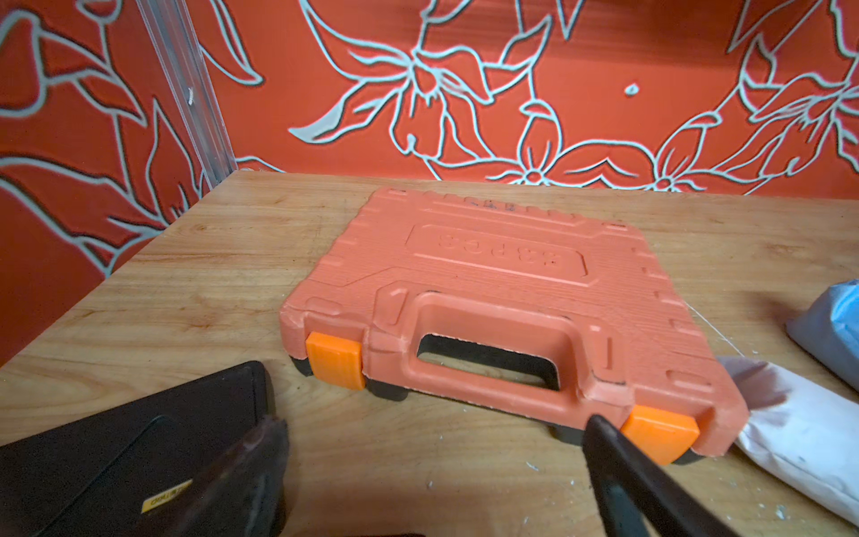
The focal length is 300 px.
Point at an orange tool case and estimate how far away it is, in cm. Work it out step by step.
Position in the image: (502, 303)
Edge pixels: (316, 265), (719, 363)
Span in pixels = sqrt((719 - 316)^2 + (363 - 265)^2) = 415 px
Real span ≈ 25.8 cm
Depth = focal length * real span / span in pixels = 300 * 25.8 / 415 = 18.7 cm
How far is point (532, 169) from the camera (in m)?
0.49
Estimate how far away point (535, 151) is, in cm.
47.0
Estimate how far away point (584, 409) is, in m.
0.16
